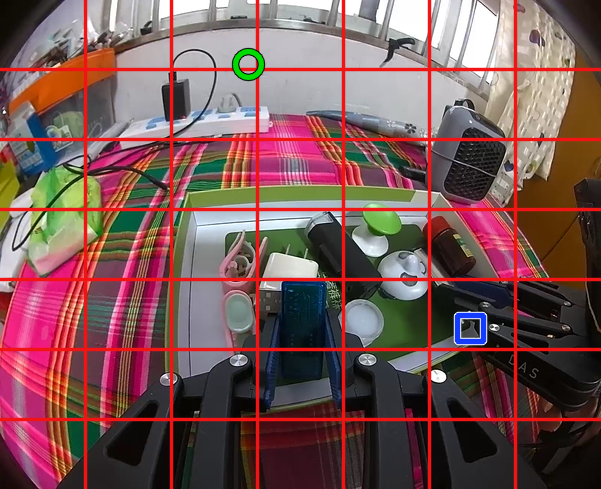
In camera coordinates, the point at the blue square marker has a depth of 14.8 centimeters.
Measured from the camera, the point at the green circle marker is 38.7 centimeters away.
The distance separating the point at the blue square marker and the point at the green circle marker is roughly 61.2 centimeters.
